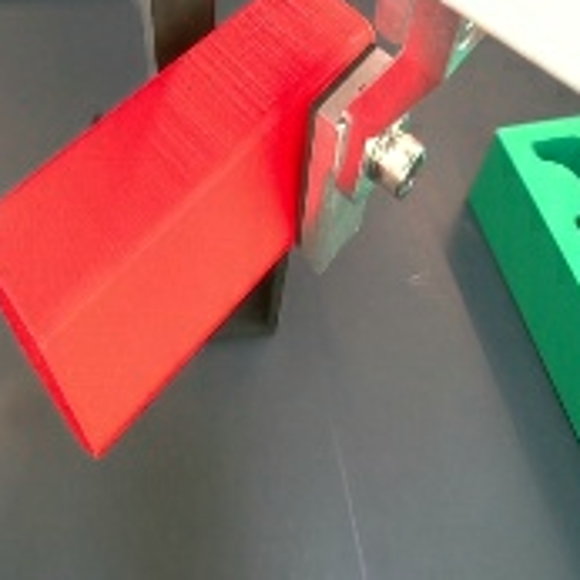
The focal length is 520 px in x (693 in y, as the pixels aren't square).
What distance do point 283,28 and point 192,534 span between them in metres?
0.203

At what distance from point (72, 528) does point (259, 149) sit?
0.208 meters

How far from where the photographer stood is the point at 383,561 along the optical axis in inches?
10.84

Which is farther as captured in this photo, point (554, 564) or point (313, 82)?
point (554, 564)

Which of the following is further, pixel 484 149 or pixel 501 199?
pixel 484 149

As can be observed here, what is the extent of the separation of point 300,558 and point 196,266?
0.618ft

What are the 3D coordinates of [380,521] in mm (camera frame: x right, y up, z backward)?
(46, -90, -284)

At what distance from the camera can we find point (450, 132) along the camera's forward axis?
424 mm

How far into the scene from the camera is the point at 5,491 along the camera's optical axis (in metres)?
0.258

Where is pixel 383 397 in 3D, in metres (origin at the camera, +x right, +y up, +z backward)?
(0.053, -0.046, -0.315)

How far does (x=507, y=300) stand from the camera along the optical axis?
1.179 feet

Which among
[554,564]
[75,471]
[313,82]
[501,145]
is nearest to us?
[313,82]

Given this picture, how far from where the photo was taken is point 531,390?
33.2 cm

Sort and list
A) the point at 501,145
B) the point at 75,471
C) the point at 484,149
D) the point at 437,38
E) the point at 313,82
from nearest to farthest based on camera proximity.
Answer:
the point at 437,38 < the point at 313,82 < the point at 75,471 < the point at 501,145 < the point at 484,149

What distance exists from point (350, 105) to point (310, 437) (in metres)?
0.209

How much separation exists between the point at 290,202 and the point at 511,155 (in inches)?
10.15

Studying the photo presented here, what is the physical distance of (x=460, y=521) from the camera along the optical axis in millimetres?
291

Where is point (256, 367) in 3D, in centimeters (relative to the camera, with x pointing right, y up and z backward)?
(-2.1, -3.4, -31.1)

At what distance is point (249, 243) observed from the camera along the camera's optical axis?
12.7 centimetres

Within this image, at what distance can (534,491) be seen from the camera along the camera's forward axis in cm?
30.5

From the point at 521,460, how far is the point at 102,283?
0.280 meters

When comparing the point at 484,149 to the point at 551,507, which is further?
the point at 484,149

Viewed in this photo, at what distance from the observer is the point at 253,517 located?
27.3cm
